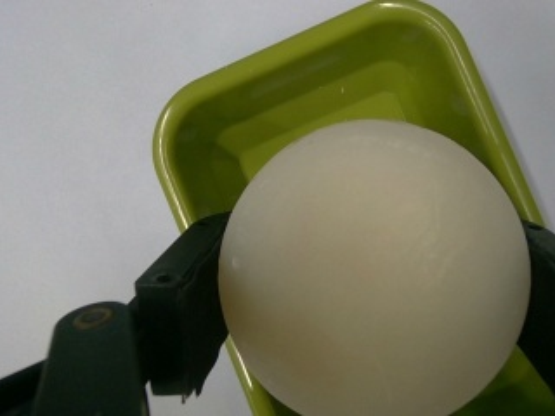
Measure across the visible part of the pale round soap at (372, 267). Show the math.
True size ≈ 6.0 cm
Opposite edges: (221, 267), (528, 267)
Size in the image = 528 - 221 = 307 px
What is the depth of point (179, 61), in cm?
14.4
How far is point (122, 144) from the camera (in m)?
0.146
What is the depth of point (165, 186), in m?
0.105
